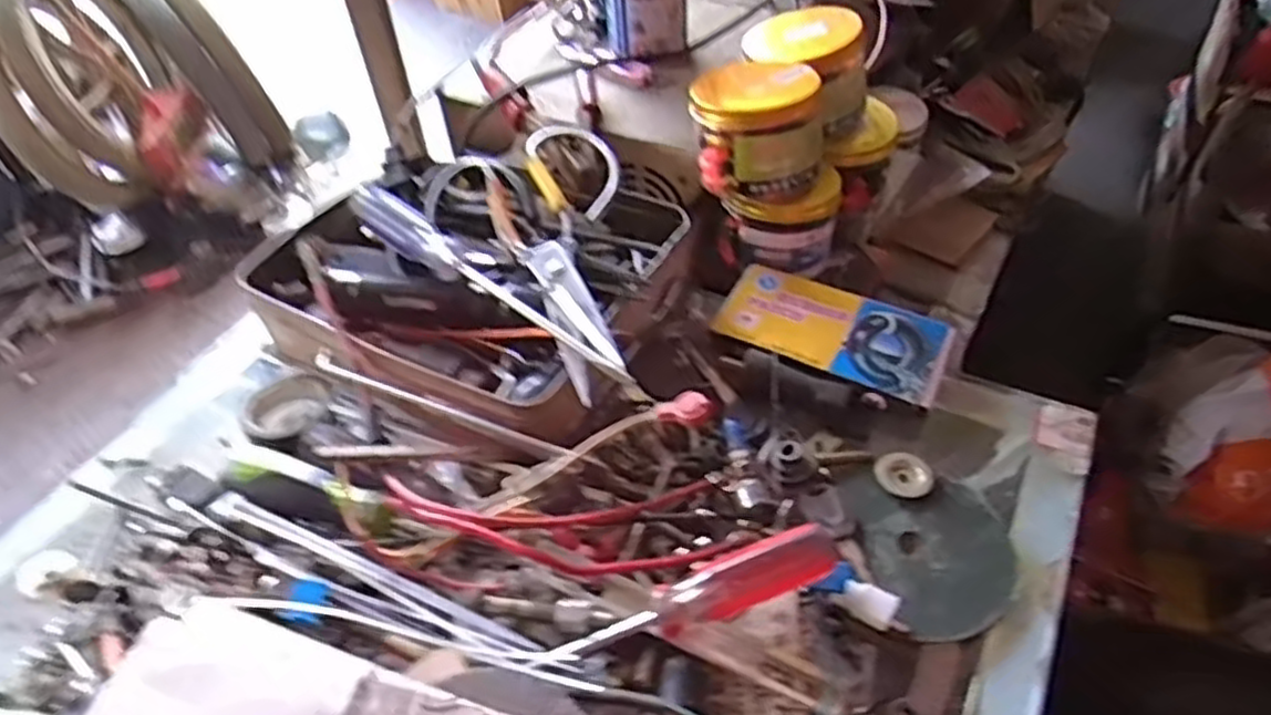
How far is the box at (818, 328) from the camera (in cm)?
51.3
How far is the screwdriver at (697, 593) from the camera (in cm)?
37.5
